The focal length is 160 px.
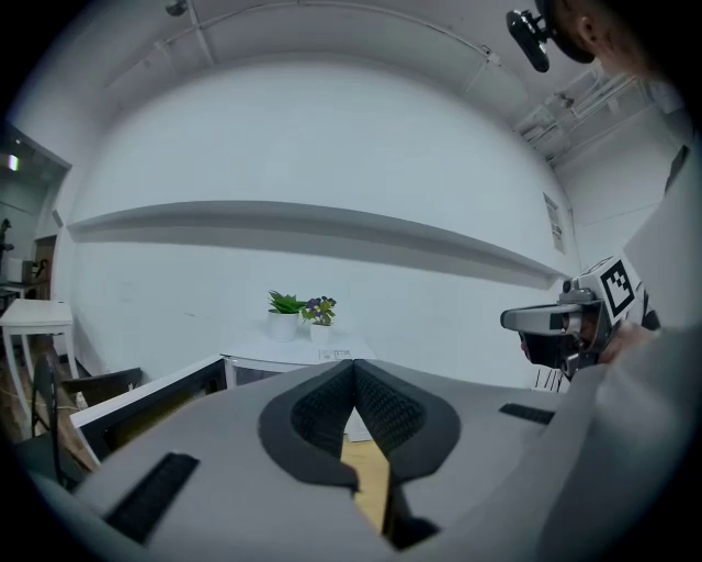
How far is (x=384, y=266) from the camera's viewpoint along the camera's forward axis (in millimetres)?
759

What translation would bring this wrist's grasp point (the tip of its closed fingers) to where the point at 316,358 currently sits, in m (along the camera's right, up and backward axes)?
(-0.103, -0.156, -0.306)

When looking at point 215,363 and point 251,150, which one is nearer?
point 215,363

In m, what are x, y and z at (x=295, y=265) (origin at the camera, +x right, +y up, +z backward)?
(-0.244, 0.067, -0.693)

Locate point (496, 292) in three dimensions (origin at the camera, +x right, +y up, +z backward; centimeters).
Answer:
(94.4, -7.8, -88.1)

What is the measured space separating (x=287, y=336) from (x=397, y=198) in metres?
0.668

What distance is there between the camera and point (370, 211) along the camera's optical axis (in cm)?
60.0

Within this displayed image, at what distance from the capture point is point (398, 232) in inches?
29.82

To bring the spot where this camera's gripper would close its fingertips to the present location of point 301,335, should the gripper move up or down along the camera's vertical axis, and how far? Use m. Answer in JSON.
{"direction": "down", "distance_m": 0.152}

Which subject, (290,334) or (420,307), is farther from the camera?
(420,307)

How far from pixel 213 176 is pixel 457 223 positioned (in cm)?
109.7

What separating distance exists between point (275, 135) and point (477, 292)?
133.0 cm

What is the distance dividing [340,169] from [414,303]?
2.236 feet

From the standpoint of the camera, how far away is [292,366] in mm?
376

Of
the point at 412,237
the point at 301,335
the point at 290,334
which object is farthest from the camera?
the point at 412,237

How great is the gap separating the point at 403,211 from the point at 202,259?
3.032 feet

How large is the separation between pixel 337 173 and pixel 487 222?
0.804 m

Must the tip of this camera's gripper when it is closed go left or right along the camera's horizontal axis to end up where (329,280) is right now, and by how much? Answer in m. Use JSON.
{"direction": "left", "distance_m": 0.105}

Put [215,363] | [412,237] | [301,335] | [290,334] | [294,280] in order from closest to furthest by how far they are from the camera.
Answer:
[215,363]
[290,334]
[301,335]
[294,280]
[412,237]

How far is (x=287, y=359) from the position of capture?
15.34 inches

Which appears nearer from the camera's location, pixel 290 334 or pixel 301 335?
pixel 290 334

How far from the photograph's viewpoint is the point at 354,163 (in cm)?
60.5

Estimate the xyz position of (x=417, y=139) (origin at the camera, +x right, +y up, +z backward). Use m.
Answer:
(0.341, 0.735, -0.676)

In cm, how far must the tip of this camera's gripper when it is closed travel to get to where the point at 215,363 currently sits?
41.1

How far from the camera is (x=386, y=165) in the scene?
63.0 centimetres

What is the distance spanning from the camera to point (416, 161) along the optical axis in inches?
26.00

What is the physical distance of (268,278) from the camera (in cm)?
67.0
